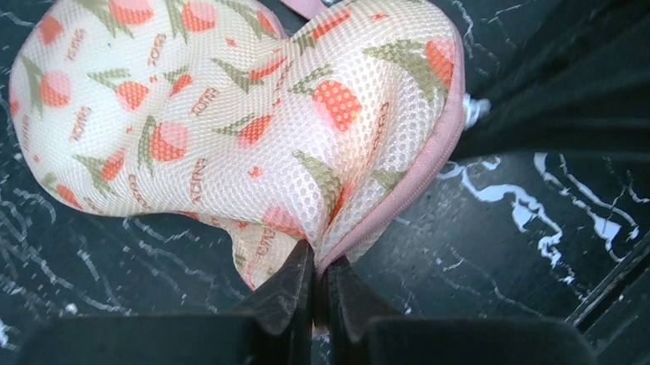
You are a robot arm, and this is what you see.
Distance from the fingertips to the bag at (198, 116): 9.5 centimeters.
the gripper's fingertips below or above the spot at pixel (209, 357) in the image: Above.
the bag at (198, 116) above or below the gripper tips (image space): Above.
